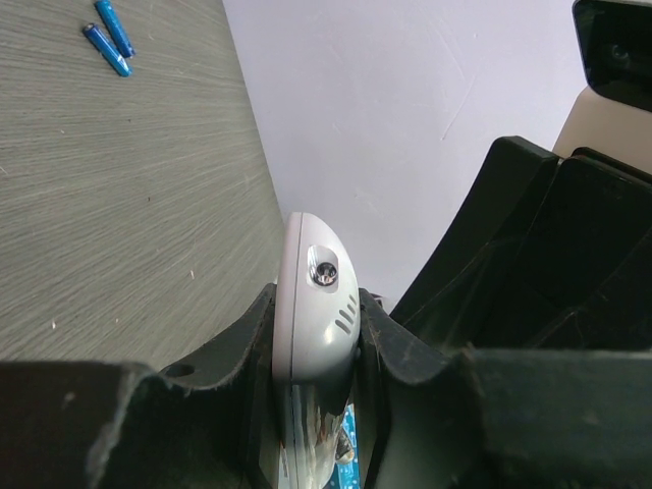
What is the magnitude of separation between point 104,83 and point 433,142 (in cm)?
52.5

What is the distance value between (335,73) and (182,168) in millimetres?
376

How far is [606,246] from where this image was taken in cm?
12.7

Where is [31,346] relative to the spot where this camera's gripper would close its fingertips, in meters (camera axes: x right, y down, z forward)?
(-0.149, 0.033, 0.055)

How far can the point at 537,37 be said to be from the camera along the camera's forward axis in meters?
0.619

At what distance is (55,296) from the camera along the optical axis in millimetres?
224

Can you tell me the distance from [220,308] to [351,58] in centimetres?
46.9

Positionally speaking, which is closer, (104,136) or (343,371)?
(343,371)

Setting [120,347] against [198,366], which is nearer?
[198,366]

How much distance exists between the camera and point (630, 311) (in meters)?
0.116

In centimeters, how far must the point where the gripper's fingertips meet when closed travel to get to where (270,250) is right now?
47.6

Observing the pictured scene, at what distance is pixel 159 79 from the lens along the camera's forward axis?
15.03 inches

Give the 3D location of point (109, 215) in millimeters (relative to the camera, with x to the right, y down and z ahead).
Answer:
(-153, -22, 280)

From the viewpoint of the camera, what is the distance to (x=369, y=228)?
2.458 feet

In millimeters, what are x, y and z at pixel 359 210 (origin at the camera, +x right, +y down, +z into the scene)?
(59, -67, 739)

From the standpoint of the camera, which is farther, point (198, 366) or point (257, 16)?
point (257, 16)

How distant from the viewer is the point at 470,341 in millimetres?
179

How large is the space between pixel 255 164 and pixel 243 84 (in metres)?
0.139

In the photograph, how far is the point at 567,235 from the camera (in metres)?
0.137

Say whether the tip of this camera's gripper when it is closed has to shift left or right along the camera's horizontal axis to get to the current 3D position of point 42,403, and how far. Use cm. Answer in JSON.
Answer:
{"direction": "left", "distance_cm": 1.9}

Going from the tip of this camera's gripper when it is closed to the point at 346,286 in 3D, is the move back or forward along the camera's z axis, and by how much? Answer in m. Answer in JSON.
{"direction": "back", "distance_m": 0.061}

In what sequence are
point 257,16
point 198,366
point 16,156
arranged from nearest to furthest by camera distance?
point 198,366 → point 16,156 → point 257,16

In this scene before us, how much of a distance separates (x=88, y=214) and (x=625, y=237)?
0.934ft

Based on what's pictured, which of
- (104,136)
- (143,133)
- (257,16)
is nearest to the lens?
(104,136)

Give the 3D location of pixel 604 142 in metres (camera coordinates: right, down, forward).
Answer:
(0.095, -0.036, 0.135)

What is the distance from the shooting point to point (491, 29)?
0.622m

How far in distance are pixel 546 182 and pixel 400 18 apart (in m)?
0.598
